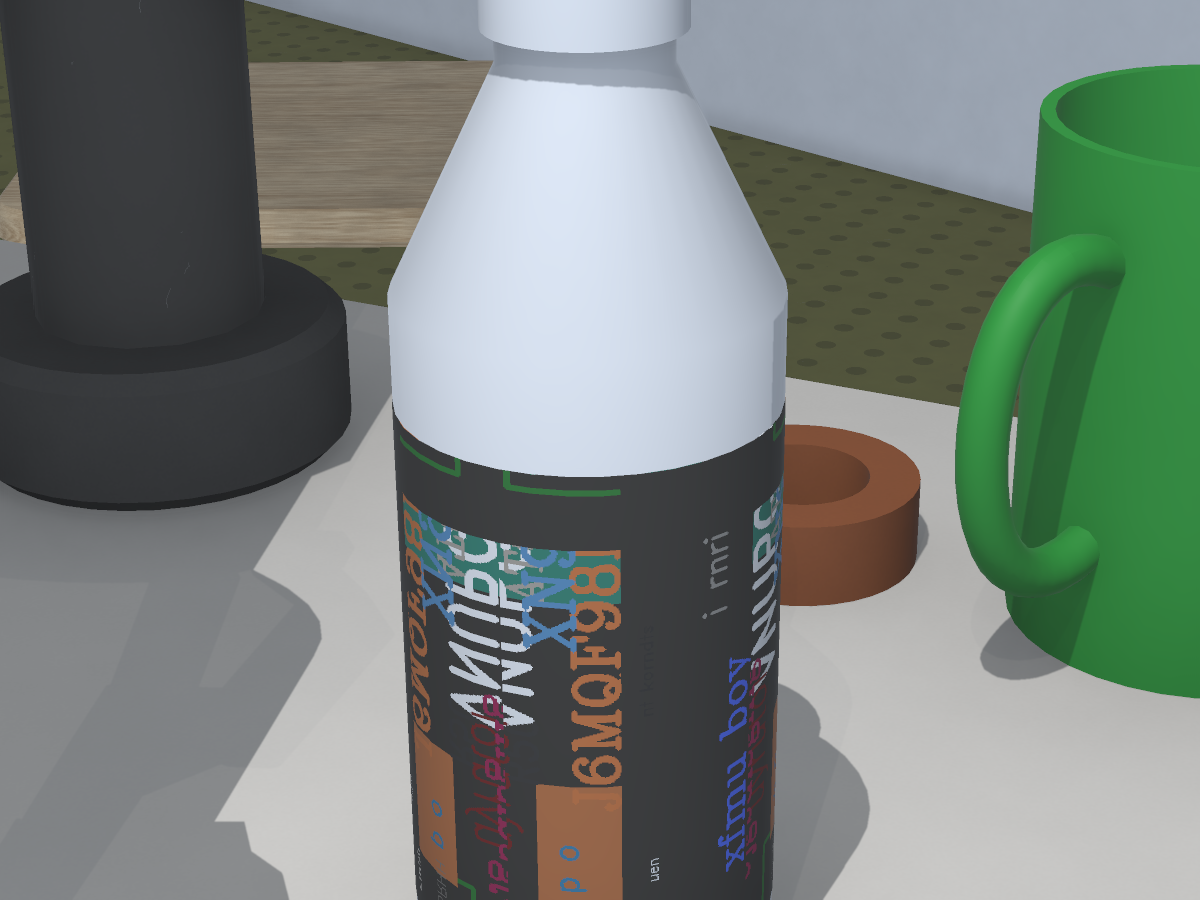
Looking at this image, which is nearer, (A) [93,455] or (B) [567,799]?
(B) [567,799]

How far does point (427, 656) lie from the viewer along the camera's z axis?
352mm

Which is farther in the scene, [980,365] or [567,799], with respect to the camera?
[980,365]

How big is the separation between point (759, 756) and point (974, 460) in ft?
0.318

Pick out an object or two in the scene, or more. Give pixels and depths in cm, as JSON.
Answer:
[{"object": "mug", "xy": [1098, 389], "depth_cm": 45.5}]

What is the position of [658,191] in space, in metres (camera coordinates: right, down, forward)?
(0.008, -0.036, 0.321)

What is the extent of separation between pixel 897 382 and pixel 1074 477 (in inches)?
83.73

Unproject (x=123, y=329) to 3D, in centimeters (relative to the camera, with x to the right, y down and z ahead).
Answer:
(-11.2, -2.8, 54.9)

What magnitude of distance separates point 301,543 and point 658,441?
22.5 centimetres

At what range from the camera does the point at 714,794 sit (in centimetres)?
35.5

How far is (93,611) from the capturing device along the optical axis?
50.7cm

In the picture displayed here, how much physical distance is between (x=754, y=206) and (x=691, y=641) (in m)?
2.822

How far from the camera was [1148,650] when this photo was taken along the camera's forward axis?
468mm

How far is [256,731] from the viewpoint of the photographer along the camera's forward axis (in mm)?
461

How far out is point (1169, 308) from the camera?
43.9cm

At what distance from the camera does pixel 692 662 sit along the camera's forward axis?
0.342m

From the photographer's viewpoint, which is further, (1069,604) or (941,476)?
(941,476)

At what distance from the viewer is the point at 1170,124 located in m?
0.496
